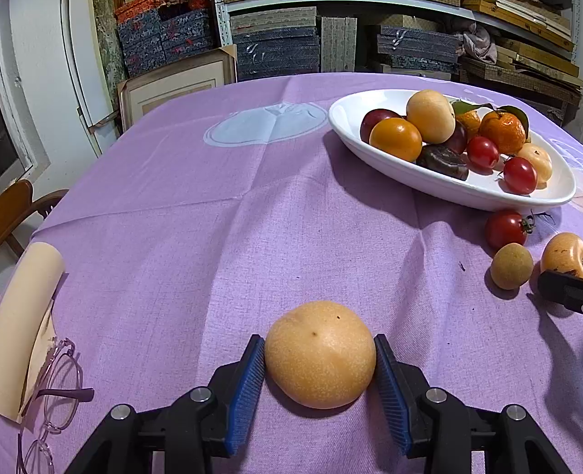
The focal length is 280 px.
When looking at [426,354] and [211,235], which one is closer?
[426,354]

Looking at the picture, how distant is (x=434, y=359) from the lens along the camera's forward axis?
108 millimetres

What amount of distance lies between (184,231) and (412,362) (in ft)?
0.582

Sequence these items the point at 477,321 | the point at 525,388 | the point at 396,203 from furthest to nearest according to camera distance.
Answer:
1. the point at 396,203
2. the point at 477,321
3. the point at 525,388

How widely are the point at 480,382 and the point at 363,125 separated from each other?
0.668 feet

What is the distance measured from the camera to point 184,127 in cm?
40.0

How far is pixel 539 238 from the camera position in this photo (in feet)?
0.511

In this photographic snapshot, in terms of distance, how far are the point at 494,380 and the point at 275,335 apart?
0.355 ft

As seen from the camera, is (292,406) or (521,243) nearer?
(292,406)

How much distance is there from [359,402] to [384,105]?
0.321 meters

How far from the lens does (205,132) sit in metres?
0.365

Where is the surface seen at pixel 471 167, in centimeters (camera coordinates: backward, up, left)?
(-21.0, 6.8, -15.9)

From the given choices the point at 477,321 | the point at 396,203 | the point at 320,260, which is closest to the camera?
the point at 477,321

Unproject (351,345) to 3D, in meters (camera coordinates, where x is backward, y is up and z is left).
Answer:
(-0.096, -0.039, -0.022)

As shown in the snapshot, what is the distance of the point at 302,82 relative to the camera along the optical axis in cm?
52.3

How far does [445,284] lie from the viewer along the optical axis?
0.444ft

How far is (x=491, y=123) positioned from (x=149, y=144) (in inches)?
17.30

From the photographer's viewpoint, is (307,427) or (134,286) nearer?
(307,427)

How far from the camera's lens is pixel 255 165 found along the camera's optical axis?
263mm

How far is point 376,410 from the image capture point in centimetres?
9.8

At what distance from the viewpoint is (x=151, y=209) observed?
0.776ft

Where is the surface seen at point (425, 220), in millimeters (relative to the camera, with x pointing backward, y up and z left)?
(-179, 14, -92)

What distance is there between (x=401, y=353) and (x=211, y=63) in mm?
1359
